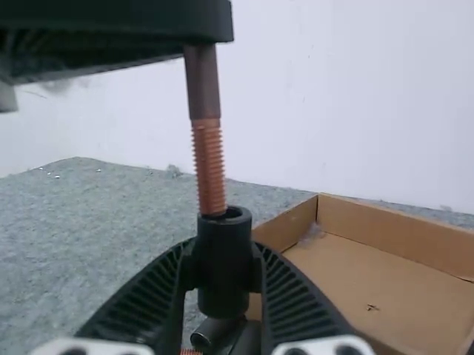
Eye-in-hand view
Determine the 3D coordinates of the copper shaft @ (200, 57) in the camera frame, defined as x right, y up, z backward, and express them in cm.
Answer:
-1.4, 3.7, -10.3
